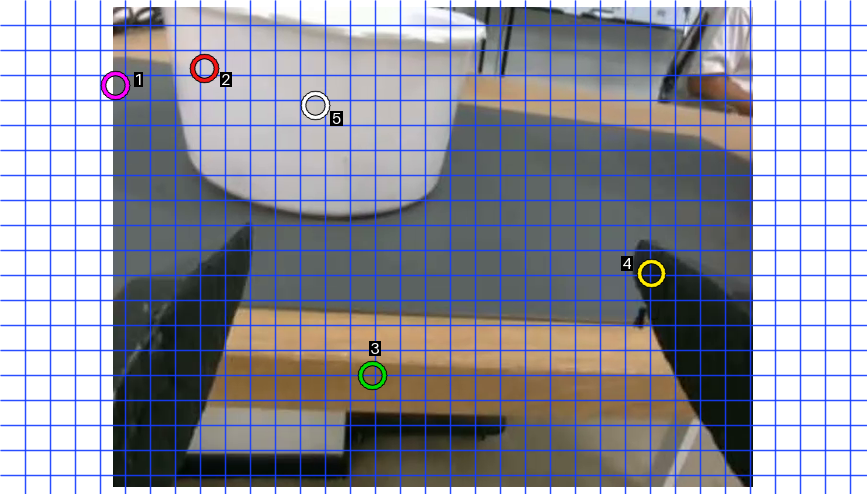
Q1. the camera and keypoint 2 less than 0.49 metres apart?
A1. Yes

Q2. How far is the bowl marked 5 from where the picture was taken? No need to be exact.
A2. 0.26 metres

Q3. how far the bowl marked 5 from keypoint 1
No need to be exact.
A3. 0.31 metres

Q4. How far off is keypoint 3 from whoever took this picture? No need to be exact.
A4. 0.23 metres

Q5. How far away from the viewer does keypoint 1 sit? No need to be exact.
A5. 0.43 metres

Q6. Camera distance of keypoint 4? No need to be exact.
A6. 0.12 metres

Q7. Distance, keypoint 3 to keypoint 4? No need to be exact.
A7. 0.15 metres

